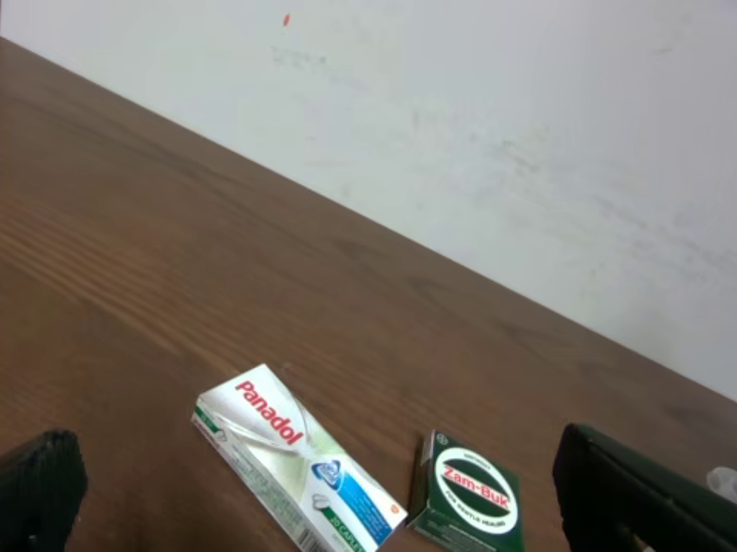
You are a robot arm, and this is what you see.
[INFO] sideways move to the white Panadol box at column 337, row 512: right: 1.5 centimeters
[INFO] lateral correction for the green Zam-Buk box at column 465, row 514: right
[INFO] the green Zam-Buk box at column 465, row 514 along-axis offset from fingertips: 12.2 centimeters
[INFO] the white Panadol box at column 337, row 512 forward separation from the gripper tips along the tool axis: 9.8 centimeters
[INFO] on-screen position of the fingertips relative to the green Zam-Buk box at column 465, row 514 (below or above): above
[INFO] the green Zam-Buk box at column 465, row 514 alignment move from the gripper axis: right: 9.0 centimeters, down: 17.2 centimeters
